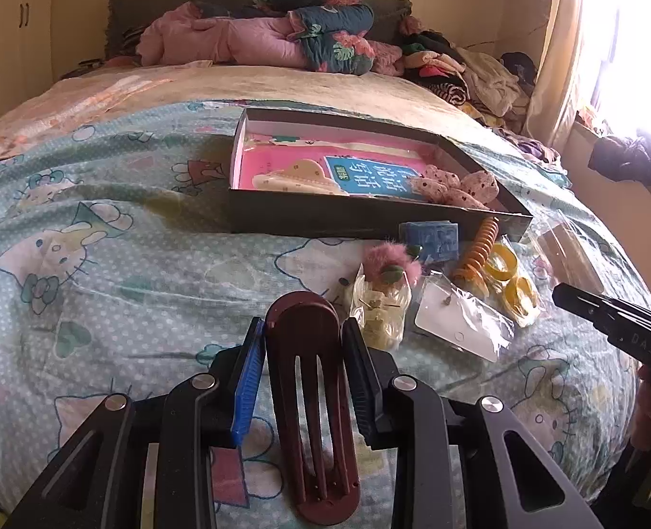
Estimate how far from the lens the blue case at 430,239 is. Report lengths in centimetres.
20.2 centimetres
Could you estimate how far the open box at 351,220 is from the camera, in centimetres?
21.1 centimetres
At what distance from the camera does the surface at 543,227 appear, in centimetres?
31.9 centimetres
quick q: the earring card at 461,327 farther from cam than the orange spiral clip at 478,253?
no
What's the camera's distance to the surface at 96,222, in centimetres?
18.2 centimetres
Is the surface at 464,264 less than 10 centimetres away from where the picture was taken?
no
